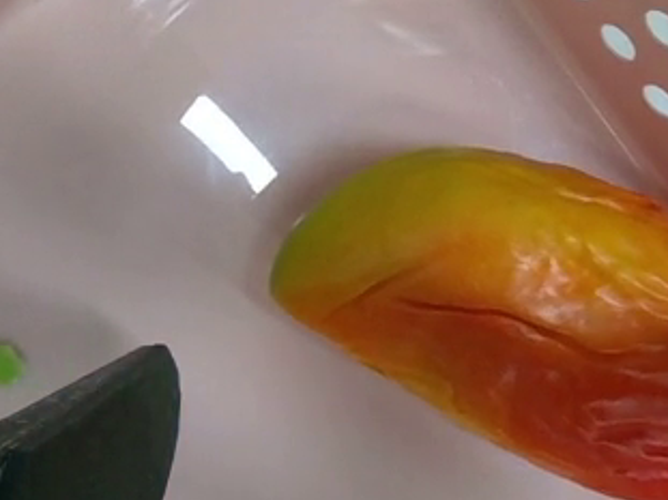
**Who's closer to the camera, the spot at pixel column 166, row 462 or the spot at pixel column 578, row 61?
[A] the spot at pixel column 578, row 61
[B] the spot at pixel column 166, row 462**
B

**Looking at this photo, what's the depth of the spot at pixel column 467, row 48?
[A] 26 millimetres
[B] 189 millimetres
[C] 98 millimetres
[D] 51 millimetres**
B

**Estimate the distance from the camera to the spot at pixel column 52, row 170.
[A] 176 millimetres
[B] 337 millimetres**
A

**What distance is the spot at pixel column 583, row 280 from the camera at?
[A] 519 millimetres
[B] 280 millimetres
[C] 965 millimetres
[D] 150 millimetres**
D

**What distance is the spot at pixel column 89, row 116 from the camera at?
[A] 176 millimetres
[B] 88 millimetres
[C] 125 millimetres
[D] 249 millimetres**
A

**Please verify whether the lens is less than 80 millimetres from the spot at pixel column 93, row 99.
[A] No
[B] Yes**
A

